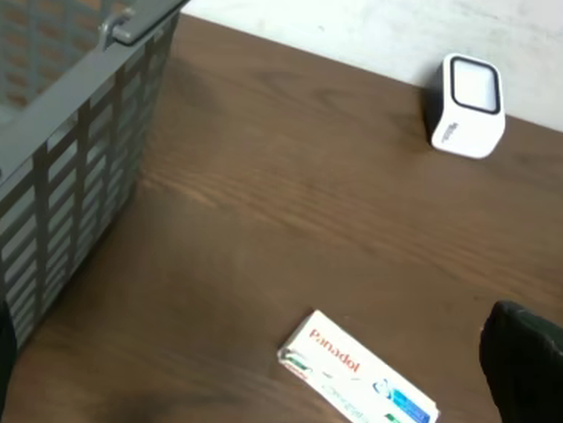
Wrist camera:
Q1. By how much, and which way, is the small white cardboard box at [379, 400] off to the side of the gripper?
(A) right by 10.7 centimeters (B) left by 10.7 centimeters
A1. (A) right by 10.7 centimeters

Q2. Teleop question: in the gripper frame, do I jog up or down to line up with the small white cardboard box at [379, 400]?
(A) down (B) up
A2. (A) down

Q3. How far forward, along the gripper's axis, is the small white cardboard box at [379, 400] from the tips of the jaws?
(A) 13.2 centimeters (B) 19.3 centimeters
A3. (B) 19.3 centimeters

